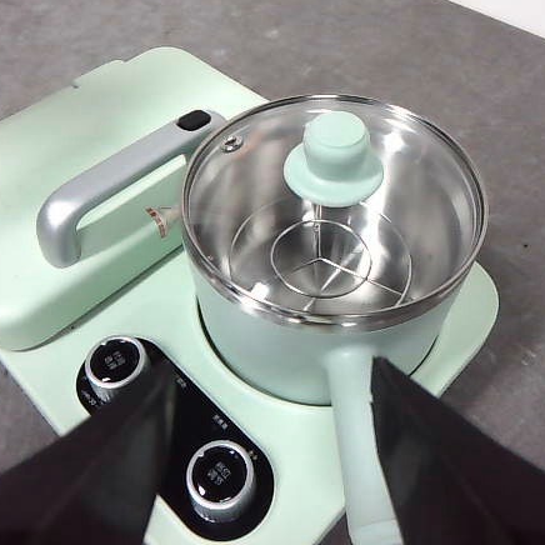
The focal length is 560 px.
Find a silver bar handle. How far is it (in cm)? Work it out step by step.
Location: (84, 191)
Endpoints: (41, 249), (181, 116)
Span in pixels = sqrt((181 - 41)**2 + (249 - 116)**2) = 193 px
Actual span ~ 11.7 cm
Distance from the camera = focal length * actual span / span in pixels = 560 * 11.7 / 193 = 33.9 cm
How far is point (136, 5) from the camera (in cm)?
69.1
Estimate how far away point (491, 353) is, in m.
0.390
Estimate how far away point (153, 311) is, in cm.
34.9
